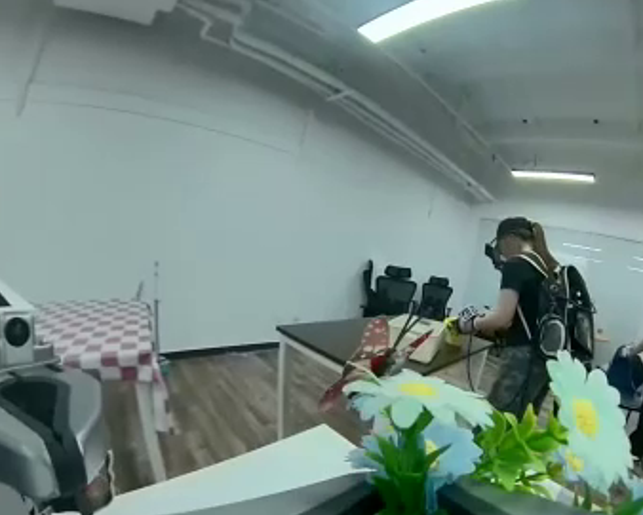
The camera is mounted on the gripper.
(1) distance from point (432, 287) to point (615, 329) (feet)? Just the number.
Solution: 10.3
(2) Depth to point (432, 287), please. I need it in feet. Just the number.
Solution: 13.8
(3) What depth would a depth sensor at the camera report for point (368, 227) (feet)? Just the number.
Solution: 12.8
